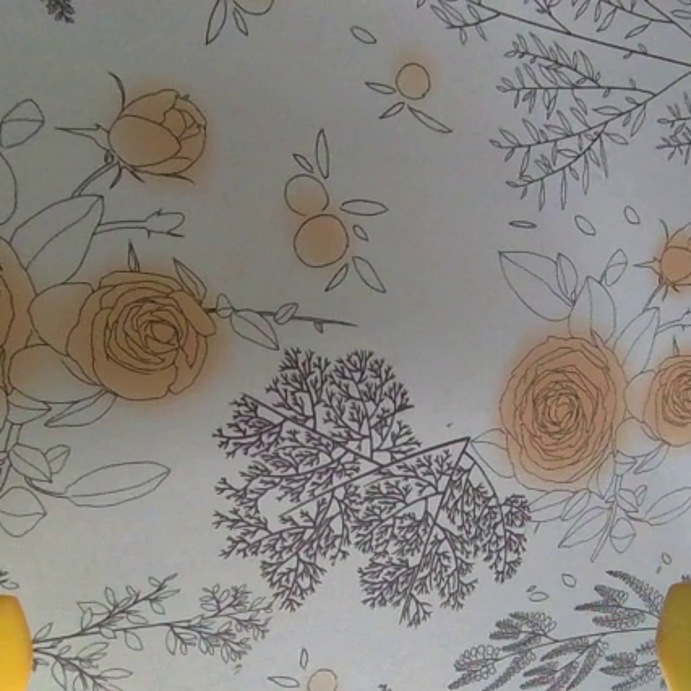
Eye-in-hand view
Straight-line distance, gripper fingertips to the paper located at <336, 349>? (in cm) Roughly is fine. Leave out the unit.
6

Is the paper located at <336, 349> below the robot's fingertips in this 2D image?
no

